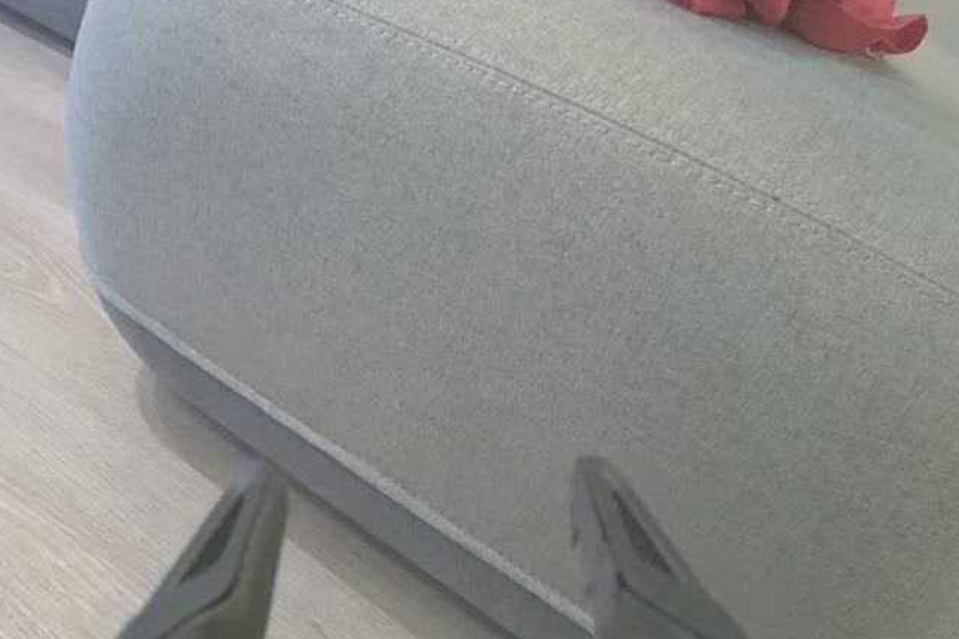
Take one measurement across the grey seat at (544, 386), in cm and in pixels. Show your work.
True size: about 32.7 cm
Opposite edges: (468, 603), (678, 9)
Size in the image = sqrt((678 - 468)^2 + (603 - 9)^2) = 630 px
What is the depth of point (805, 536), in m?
0.285
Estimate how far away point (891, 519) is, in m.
0.271
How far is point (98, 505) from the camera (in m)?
0.490
